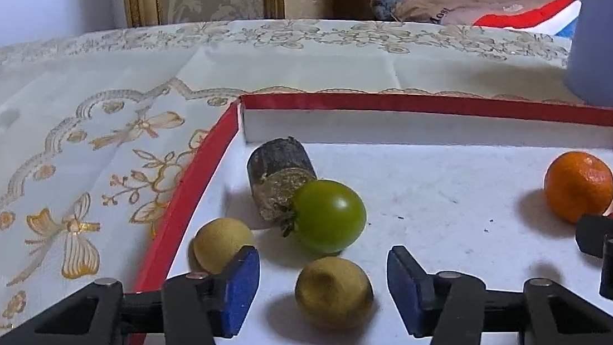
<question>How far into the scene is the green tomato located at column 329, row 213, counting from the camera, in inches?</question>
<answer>7.1 inches.</answer>
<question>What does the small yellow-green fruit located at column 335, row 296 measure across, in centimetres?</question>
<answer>3.0 centimetres.</answer>
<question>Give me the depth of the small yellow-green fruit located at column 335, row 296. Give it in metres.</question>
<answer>0.146 metres.</answer>
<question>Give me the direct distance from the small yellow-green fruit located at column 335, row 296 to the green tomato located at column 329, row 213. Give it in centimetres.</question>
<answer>4.3 centimetres.</answer>
